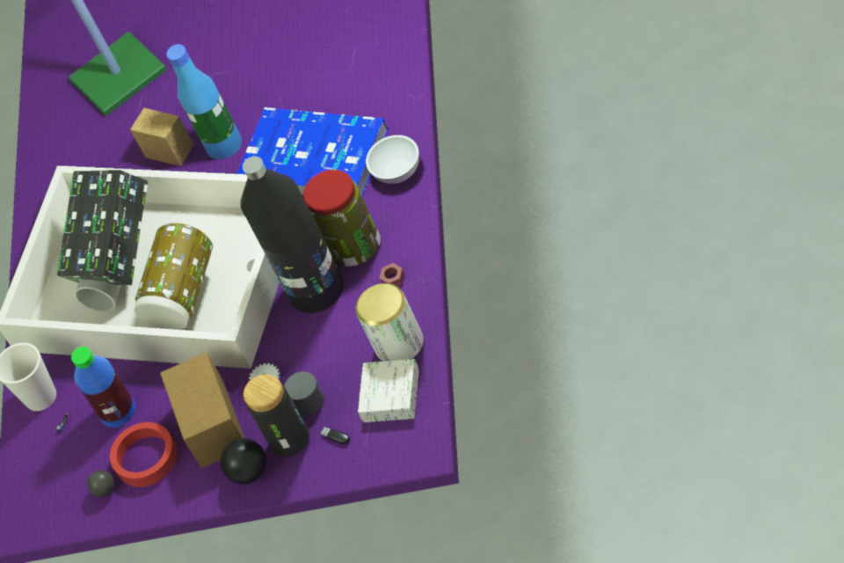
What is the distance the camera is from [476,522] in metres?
4.915

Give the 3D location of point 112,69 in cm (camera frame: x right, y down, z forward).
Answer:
(-50.6, -34.5, 449.1)

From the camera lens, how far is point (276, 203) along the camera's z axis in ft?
12.902

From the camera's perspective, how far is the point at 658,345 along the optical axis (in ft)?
16.508

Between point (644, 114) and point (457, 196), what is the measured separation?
15.66 inches

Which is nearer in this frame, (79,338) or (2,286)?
(79,338)

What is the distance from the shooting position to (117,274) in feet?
13.660

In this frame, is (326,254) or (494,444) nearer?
(326,254)

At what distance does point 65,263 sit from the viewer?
4187 mm

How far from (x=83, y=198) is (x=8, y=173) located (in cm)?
155.6

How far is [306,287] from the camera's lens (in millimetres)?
4072

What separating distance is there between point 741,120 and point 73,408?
1.689 meters

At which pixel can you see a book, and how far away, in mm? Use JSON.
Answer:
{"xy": [315, 144], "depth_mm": 4278}

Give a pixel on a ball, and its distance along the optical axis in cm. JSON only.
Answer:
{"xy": [243, 461], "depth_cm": 392.5}

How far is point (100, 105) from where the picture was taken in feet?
14.660

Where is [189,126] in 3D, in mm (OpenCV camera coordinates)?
(-373, -249, 4410)

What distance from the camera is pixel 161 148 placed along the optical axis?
4342 millimetres

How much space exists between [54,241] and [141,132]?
220mm

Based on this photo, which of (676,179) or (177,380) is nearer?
(177,380)
